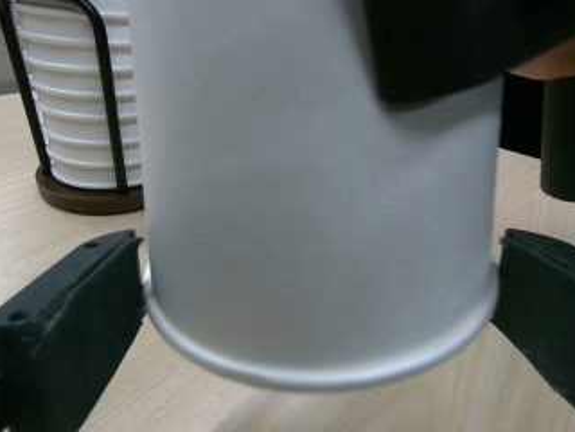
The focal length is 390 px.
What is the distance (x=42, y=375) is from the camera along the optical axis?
2.29 inches

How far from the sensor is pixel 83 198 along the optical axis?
250 mm

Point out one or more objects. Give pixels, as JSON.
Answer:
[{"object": "cup", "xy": [318, 207]}]

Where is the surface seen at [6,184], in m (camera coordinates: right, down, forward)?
(-0.205, -0.023, 0.282)

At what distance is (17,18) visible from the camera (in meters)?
0.221

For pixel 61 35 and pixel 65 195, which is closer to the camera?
pixel 61 35

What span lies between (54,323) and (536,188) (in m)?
0.390

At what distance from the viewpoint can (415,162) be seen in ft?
0.212

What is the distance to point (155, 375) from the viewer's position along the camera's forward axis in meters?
0.162

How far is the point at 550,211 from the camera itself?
12.31 inches

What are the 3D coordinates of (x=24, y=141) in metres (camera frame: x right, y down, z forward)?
(-0.238, -0.067, 0.350)

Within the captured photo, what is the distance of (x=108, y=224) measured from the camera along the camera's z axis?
0.250 meters

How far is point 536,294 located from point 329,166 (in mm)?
49

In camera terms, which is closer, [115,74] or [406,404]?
[406,404]

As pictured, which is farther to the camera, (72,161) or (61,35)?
(72,161)

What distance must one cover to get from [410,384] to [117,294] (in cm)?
14.0

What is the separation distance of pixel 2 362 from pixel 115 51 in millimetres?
204

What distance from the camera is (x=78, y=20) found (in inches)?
8.12
